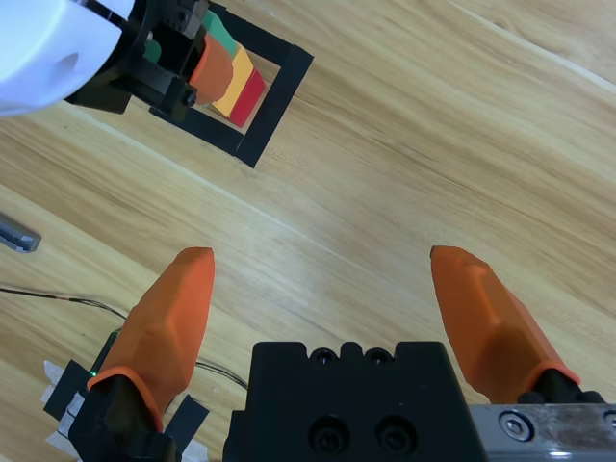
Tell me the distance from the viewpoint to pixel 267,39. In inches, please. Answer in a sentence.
The depth is 12.0 in.
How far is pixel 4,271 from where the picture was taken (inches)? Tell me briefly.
About 13.1 in from the camera.
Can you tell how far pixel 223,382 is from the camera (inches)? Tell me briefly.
Looks like 12.9 in.
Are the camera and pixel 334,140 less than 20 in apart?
yes
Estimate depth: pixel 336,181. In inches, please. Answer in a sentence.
The depth is 12.2 in.
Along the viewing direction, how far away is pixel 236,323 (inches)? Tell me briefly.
Roughly 12.7 in.
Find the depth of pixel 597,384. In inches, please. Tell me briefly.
About 12.0 in.
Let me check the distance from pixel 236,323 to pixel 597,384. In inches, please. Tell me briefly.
About 11.9 in.
